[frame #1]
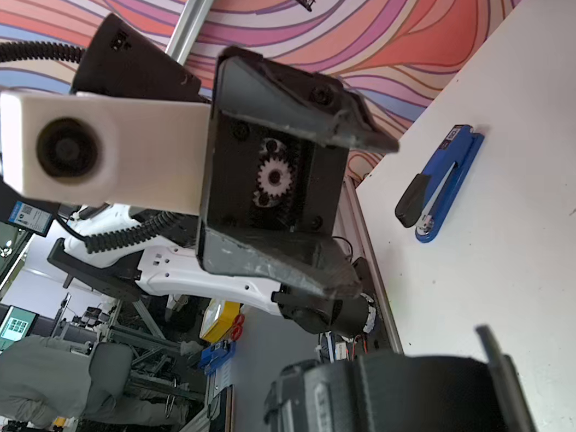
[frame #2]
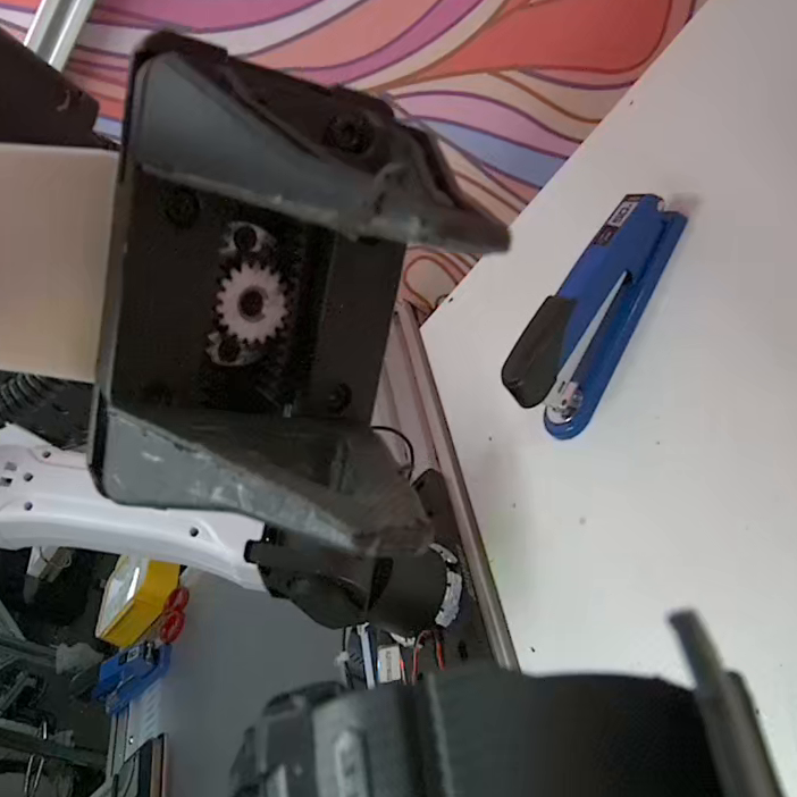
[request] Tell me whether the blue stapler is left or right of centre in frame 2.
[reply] right
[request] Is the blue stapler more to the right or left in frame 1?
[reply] right
